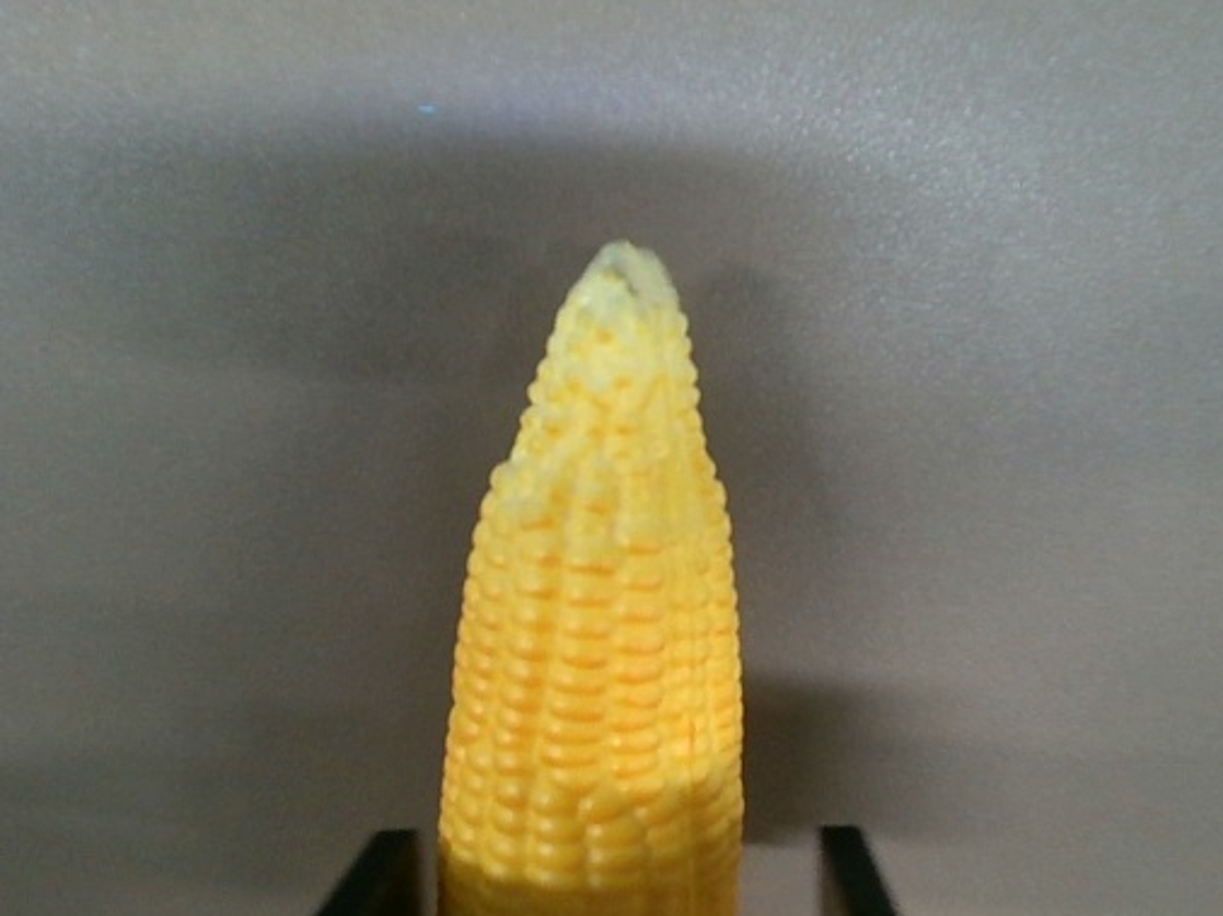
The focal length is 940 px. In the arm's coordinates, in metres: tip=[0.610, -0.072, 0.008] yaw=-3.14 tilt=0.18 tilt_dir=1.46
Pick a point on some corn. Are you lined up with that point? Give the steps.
Corn: pixel (593, 743)
Spot straight below the gripper: (621, 858)
Offset right in the picture ≈ -0.001 m
Offset up in the picture ≈ 0.043 m
Picture right, in the arm's axes = (cos(yaw), sin(yaw)) = (cos(-3.14), sin(-3.14)) = (-1.000, -0.002)
Picture up, in the arm's axes = (-sin(yaw), cos(yaw)) = (0.002, -1.000)
Move = offset right · picture right + offset up · picture up = -0.001 · (-1.000, -0.002) + 0.043 · (0.002, -1.000) = (0.001, -0.043) m
Target = tip + move = (0.610, -0.072) + (0.001, -0.043) = (0.611, -0.115) m
Distance to move = √(0.001² + (-0.043)²) = 0.043 m
Lined up (within 0.02 m)? 0.043 ≥ 0.02, so no
